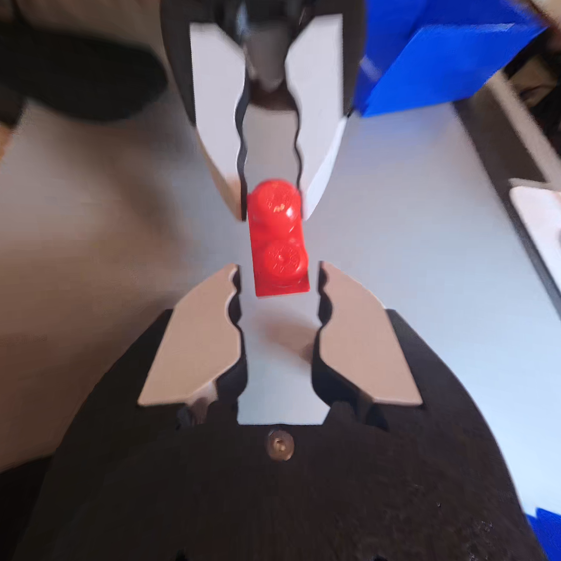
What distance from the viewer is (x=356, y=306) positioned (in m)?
0.094

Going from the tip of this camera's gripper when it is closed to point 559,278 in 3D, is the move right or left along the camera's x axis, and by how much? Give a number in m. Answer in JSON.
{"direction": "right", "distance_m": 0.348}

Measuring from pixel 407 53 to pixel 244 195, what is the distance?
10.94 inches

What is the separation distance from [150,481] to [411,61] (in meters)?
0.406

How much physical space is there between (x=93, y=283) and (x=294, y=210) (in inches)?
6.36

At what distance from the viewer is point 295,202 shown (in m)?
0.121

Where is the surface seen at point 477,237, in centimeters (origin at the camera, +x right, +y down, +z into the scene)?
(24.5, -5.4, 29.4)

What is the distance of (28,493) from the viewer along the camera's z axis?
11.8 cm

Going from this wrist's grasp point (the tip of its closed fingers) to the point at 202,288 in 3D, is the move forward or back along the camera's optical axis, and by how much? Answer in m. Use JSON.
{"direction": "back", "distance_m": 0.040}

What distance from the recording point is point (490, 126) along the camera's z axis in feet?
1.331

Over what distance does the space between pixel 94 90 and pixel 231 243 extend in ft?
0.634

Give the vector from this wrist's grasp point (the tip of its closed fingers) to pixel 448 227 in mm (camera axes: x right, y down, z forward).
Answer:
(205, -56, 143)

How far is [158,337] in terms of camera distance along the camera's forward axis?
0.080 m

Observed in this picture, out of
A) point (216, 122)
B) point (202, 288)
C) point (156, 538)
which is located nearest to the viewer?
point (156, 538)

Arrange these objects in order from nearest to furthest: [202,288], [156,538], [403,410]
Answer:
1. [156,538]
2. [403,410]
3. [202,288]

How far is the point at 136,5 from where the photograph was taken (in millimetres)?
256

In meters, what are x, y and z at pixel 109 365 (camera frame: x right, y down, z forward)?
(-0.116, 0.058, 0.160)

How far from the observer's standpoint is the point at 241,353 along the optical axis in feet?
0.244

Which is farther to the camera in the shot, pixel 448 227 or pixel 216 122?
pixel 448 227

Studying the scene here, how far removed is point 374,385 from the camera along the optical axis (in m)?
0.065

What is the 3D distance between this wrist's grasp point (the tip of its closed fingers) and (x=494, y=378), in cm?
24.3

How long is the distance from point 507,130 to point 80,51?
624 millimetres

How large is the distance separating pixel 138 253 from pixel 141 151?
4.42 inches

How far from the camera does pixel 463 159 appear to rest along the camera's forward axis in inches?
13.76

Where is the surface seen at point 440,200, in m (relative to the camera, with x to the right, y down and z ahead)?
(0.206, -0.103, 0.304)

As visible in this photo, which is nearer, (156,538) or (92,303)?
(156,538)

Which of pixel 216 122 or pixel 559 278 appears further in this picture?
pixel 559 278
